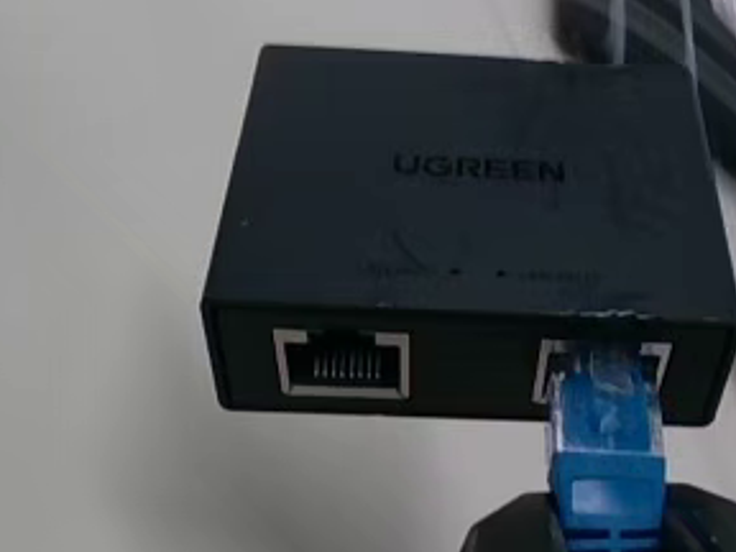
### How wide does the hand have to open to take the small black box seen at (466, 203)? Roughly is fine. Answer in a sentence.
It's about 6 cm across.

